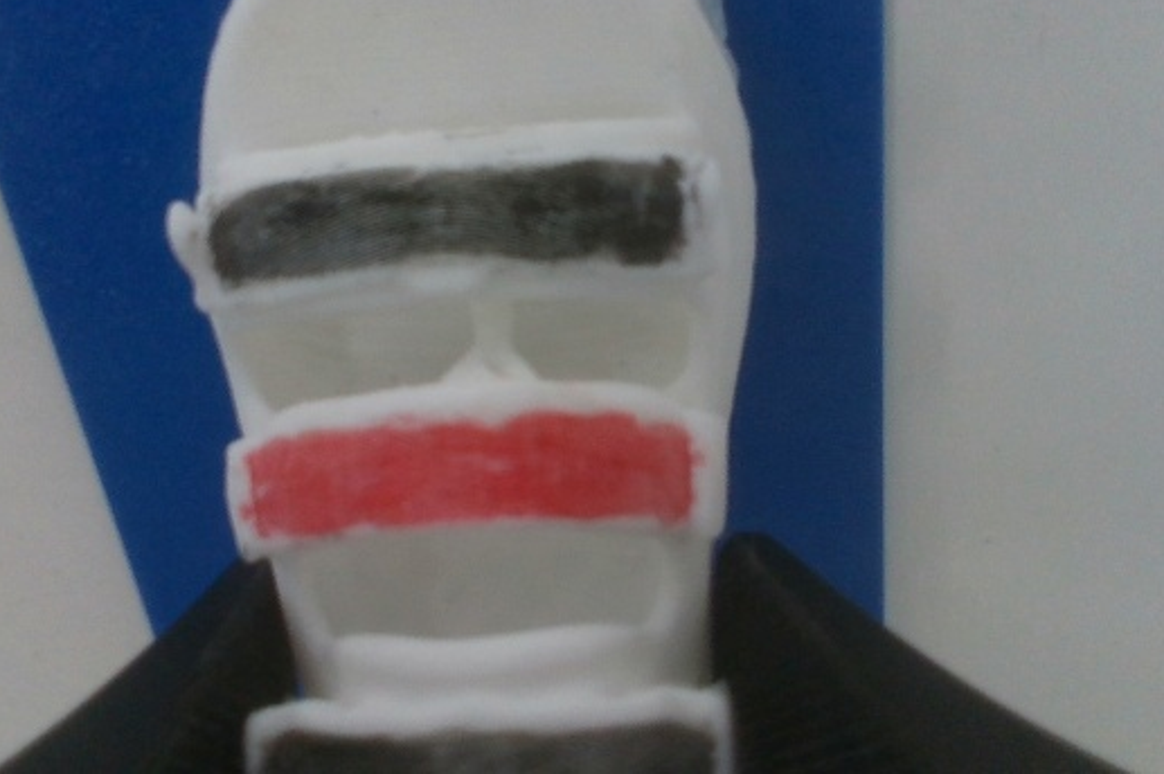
Is the red strap at (467, 475) nearer the camera than the blue mat at (104, 235), or is it the reverse?
Answer: The red strap.
In the real world, how long is the red strap at (467, 475)?
Answer: 3.6cm.
So how far is the shoe at (467, 370) from the dark strap at (451, 223)?
Answer: 1.1cm.
